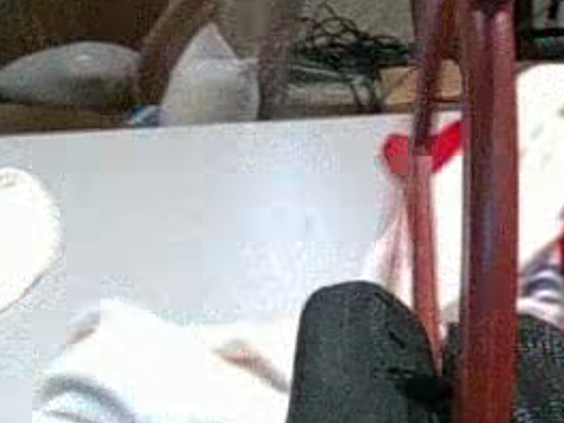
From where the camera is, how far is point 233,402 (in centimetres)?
26.6

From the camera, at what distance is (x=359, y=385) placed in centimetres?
6.9

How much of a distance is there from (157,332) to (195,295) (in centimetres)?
20.4

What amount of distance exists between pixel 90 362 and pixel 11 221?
13.09 inches

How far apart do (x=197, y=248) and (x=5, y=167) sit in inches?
10.55

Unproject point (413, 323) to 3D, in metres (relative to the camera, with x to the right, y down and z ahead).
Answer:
(0.013, 0.011, 0.085)

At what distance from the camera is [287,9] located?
1.423 metres

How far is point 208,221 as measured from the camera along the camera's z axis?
1.966 ft

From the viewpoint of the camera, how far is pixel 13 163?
76.5cm

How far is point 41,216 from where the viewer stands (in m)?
0.630

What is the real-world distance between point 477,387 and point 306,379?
0.016 meters

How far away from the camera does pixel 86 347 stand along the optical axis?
11.79 inches

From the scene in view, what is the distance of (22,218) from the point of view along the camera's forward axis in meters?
0.614

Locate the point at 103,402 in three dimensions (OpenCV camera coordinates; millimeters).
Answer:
(-57, 62, 285)

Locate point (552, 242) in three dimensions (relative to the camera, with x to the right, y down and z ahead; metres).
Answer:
(0.131, 0.015, 0.415)

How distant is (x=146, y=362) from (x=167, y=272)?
25.0cm

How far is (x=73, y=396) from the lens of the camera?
0.296 m
